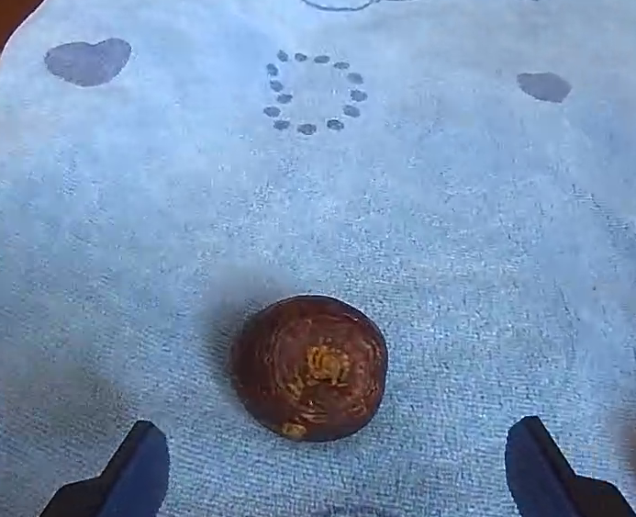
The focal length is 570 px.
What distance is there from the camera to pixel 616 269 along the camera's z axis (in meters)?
0.193

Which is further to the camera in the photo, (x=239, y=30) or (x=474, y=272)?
(x=239, y=30)

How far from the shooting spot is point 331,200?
209mm

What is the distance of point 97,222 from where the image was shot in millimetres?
168

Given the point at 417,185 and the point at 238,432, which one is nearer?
the point at 238,432

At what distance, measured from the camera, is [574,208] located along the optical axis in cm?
21.3

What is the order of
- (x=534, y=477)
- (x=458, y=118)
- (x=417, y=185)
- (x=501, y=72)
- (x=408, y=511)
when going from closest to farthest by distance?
(x=534, y=477) → (x=408, y=511) → (x=417, y=185) → (x=458, y=118) → (x=501, y=72)

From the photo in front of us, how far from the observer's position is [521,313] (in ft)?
0.587

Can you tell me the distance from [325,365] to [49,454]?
0.249 feet

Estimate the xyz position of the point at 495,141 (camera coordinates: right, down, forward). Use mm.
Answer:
(78, -52, 239)

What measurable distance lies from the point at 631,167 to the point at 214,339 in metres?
0.200

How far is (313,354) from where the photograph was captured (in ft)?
0.468

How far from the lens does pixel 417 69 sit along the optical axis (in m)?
0.276

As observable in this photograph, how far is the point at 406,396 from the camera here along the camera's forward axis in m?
0.160

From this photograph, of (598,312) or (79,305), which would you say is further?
(598,312)

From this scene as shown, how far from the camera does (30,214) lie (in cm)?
15.8

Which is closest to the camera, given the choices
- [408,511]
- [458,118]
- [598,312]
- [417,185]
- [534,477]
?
[534,477]

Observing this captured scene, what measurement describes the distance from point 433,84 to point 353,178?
0.086 m

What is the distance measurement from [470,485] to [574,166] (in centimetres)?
15.4

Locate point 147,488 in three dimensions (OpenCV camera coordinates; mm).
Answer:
(-33, 43, 98)

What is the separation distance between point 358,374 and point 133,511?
7.2 centimetres

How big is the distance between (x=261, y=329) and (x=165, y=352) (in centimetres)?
3.3

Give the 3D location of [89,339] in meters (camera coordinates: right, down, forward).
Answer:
(-0.065, 0.022, 0.149)
